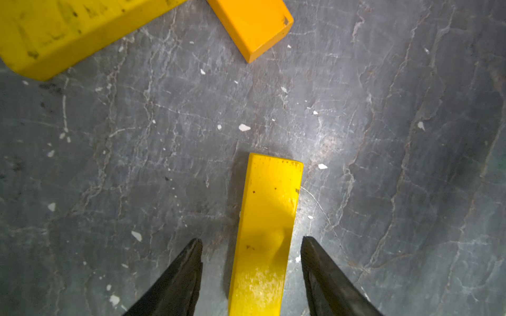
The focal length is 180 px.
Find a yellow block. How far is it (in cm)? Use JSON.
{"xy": [273, 174], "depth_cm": 9.2}
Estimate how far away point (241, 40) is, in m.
0.089
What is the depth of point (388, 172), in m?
0.120
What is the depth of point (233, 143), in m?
0.102
